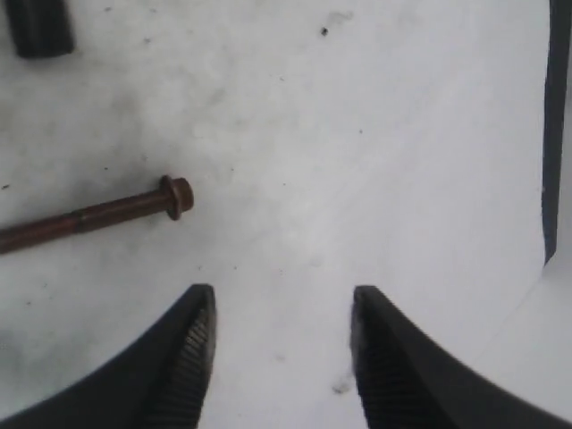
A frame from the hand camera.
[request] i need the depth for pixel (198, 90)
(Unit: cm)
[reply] Looking through the camera, pixel (198, 90) is about 19.5 centimetres away.
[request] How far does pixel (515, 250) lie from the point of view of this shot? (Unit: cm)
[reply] The depth of pixel (515, 250) is 50.2 centimetres.
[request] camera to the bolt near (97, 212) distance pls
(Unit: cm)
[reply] The z-distance from the camera to the bolt near (97, 212) is 17.7 centimetres.
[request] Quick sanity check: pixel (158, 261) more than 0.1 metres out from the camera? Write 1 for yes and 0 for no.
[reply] 1
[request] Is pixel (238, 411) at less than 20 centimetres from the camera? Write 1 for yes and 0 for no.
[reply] 0
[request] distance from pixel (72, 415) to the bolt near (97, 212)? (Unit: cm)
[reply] From pixel (72, 415) to the bolt near (97, 212) it is 12.7 centimetres.
